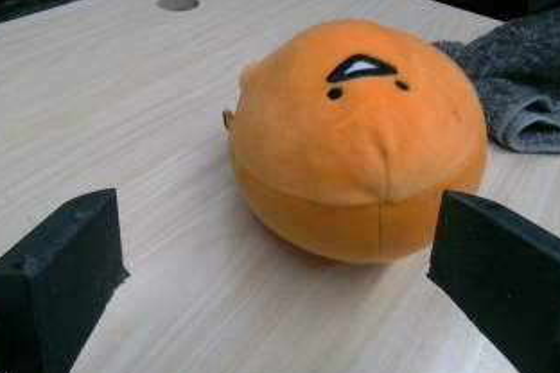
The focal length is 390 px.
* **the plush at pixel [359, 137] camera range (meters):** 0.142
* **grip width for the plush at pixel [359, 137] (meters):** 0.110
